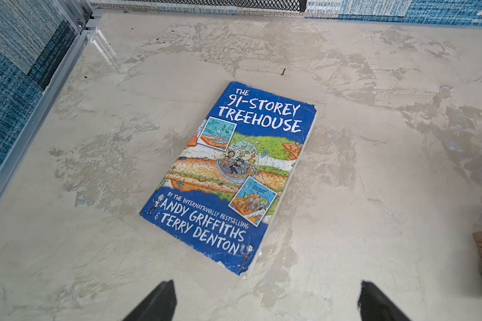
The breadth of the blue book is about 13 centimeters.
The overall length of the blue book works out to 19 centimeters.
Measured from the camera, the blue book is 24 centimeters away.
